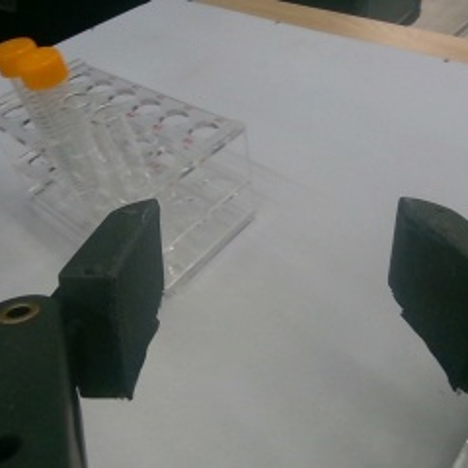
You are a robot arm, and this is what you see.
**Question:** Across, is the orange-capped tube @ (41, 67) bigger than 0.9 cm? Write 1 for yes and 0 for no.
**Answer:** 1

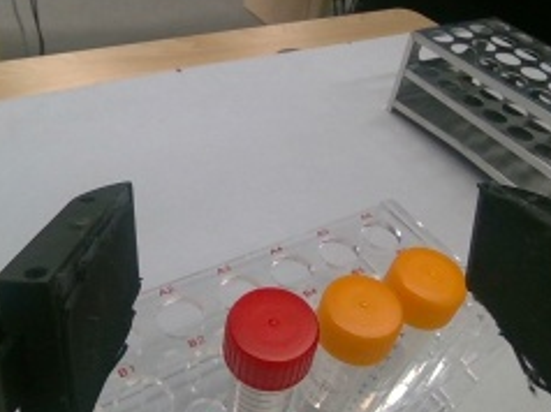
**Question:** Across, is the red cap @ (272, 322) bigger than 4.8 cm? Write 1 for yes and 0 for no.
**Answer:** 0

